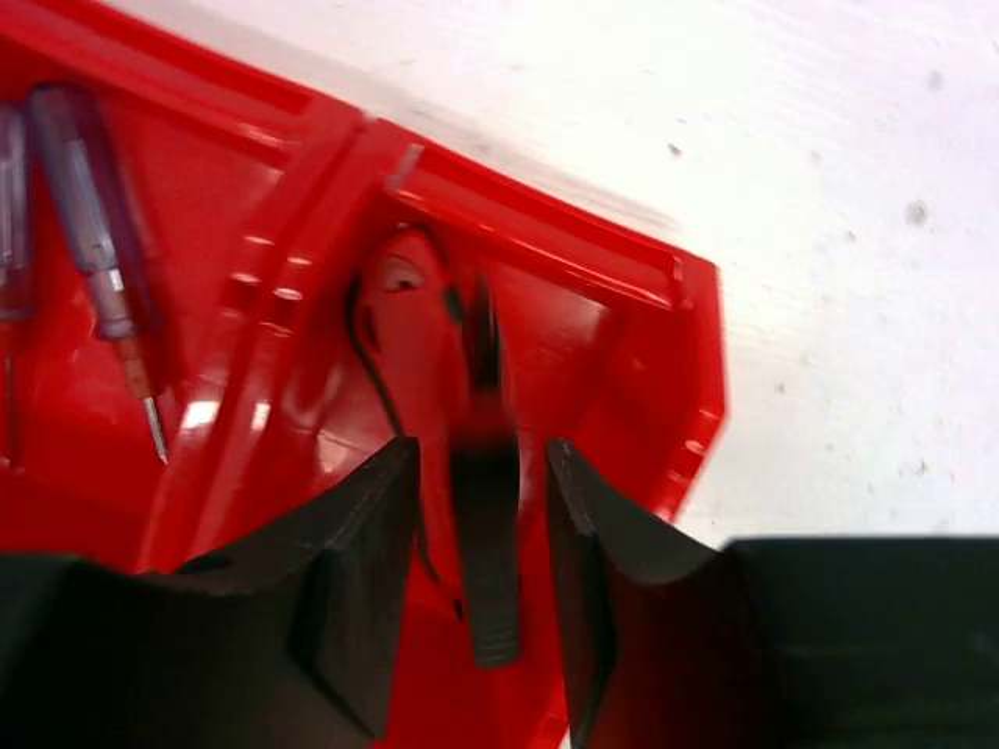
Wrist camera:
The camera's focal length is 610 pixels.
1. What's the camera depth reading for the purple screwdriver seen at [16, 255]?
About 7.7 inches
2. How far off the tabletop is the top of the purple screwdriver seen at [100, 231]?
About 0.7 inches
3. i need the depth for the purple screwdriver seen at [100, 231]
About 7.6 inches
